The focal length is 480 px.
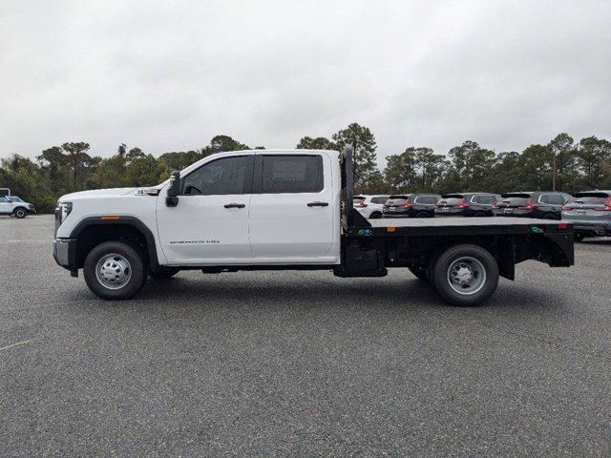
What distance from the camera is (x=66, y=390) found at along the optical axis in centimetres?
353

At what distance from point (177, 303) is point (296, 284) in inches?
82.1

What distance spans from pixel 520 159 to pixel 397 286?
71929 millimetres

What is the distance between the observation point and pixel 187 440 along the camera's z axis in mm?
2824

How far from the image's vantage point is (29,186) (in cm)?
5391

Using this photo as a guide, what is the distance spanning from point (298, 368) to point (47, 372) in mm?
2055

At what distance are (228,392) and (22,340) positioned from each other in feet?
8.57

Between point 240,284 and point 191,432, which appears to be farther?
point 240,284

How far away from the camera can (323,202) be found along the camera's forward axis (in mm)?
6172

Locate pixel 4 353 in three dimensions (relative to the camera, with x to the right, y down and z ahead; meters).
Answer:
(-2.77, 1.14, 4.38)

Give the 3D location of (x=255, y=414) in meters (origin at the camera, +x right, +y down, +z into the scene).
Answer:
(-0.33, 1.23, 3.16)

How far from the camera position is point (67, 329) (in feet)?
16.9

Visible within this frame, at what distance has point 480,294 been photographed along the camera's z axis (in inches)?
241

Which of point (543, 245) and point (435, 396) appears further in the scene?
point (543, 245)

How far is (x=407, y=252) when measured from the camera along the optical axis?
651cm

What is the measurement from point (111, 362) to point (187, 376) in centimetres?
81

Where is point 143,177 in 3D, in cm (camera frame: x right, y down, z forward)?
(-2233, -705, 6588)

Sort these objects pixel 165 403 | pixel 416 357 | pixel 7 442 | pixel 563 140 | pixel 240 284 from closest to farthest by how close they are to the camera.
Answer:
pixel 7 442, pixel 165 403, pixel 416 357, pixel 240 284, pixel 563 140

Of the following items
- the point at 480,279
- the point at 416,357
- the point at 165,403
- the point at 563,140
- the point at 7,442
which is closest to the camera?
the point at 7,442

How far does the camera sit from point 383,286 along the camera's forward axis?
7625 millimetres

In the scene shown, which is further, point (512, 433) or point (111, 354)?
point (111, 354)

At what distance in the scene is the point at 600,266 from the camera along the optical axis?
31.9 feet

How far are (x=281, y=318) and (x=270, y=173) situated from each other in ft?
6.40
